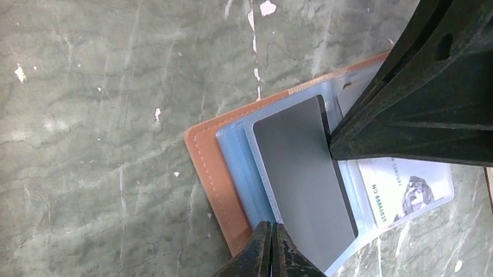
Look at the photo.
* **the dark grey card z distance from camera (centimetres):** 16.9
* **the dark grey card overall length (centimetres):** 8.5
